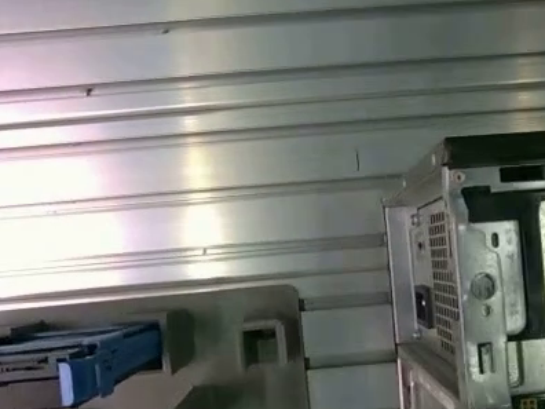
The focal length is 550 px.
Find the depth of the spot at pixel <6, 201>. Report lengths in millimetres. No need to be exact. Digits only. 389
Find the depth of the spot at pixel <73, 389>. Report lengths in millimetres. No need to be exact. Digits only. 208
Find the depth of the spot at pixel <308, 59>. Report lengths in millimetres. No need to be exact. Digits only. 385
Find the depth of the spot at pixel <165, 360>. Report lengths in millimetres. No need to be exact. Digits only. 325
